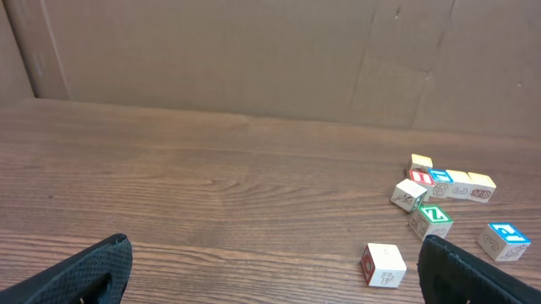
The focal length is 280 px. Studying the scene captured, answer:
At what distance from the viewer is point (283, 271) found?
277 millimetres

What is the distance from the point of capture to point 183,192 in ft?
1.213

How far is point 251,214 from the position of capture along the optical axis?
343mm

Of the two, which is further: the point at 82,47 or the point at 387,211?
the point at 82,47

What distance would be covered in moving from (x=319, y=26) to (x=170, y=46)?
11.74 inches

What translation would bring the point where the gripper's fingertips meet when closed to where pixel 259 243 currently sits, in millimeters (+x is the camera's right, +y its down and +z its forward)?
(-12, 68, 210)

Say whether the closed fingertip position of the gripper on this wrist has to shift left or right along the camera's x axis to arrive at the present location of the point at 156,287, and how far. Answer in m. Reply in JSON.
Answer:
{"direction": "left", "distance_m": 0.105}

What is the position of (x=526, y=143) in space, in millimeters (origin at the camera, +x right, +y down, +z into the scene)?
(557, -19, 594)

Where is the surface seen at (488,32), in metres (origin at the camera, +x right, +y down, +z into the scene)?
(0.412, -0.229, 0.516)

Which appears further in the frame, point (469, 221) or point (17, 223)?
point (469, 221)

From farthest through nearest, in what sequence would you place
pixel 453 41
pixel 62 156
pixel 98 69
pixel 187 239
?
pixel 98 69 → pixel 453 41 → pixel 62 156 → pixel 187 239

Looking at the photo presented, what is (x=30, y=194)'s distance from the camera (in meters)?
0.342

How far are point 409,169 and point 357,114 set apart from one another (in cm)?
20.4

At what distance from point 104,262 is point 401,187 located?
1.205 feet

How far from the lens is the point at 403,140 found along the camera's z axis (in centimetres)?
56.2

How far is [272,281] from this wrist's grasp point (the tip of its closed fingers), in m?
0.194

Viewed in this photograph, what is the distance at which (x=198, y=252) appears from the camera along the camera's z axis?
28.9 cm

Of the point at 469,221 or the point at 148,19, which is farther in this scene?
the point at 148,19

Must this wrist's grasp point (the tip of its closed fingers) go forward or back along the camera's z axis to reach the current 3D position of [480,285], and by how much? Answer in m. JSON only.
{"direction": "back", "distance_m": 0.031}

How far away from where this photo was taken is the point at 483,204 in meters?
0.395

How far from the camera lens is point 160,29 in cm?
53.3

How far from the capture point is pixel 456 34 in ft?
1.703

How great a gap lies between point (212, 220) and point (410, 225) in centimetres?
24.7

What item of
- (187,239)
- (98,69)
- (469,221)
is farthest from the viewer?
(98,69)

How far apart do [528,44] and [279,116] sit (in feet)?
1.652

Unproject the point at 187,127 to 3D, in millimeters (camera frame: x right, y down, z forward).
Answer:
(-166, -51, 541)

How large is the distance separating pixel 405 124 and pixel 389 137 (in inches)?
3.15
